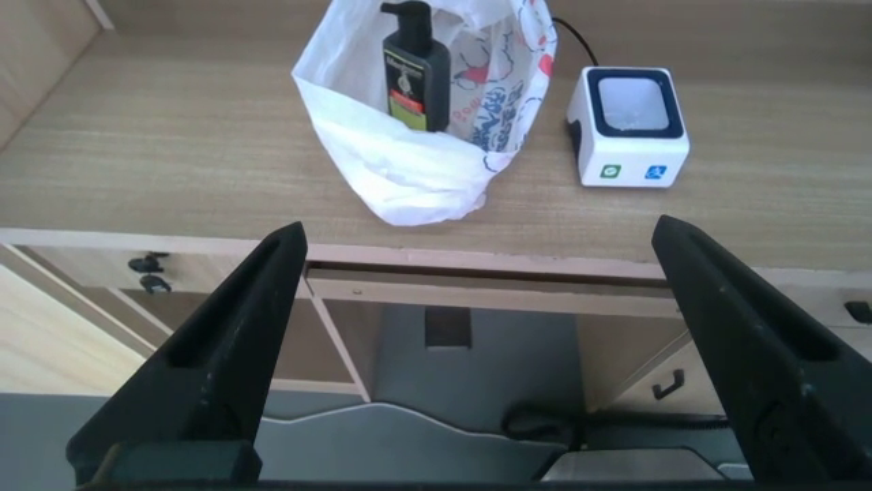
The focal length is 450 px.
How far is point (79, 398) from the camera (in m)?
1.08
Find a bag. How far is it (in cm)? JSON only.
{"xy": [418, 175], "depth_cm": 38.7}
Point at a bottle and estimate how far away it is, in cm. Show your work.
Position in the image: (416, 53)
Edge pixels: (386, 69), (450, 64)
Size in pixels = √((450 - 386)² + (69 - 64)²) = 64 px
Physical size ≈ 6.2 cm
Depth = focal length × physical size / size in pixels = 450 × 6.2 / 64 = 43.6 cm
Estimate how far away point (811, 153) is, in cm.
48.9
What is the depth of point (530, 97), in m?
0.41
